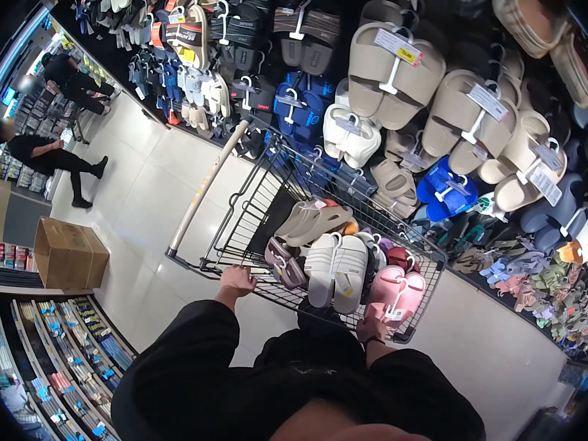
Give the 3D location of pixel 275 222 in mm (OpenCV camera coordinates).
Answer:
(-70, 6, 840)

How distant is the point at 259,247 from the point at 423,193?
68.8cm

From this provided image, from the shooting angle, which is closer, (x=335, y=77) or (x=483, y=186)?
(x=483, y=186)

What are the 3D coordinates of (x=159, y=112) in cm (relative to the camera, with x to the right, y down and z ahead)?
(-113.2, -90.1, 148.5)

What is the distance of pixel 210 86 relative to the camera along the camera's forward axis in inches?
32.57

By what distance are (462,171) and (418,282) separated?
0.41 m

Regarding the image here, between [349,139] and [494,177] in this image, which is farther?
[349,139]

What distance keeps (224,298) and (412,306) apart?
2.050ft

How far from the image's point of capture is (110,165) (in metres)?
1.89

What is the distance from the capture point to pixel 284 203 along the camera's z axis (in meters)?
0.85

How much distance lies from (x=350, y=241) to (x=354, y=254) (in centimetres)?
5.5

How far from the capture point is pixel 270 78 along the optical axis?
0.78m

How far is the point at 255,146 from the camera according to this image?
1202 millimetres

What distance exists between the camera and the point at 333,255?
2.338 feet

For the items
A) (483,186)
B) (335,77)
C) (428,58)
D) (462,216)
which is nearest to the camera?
(428,58)

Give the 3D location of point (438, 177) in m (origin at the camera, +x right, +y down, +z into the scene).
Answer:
(0.527, -0.153, 0.685)

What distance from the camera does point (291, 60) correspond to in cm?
54.0

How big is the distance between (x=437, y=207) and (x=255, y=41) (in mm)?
868

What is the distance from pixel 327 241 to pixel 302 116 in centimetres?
47.7

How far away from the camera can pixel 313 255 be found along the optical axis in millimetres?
756

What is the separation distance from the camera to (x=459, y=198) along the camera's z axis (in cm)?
64.8

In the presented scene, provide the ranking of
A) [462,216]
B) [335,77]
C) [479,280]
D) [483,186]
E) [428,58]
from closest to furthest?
[428,58]
[483,186]
[335,77]
[462,216]
[479,280]

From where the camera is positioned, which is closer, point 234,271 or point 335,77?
point 234,271
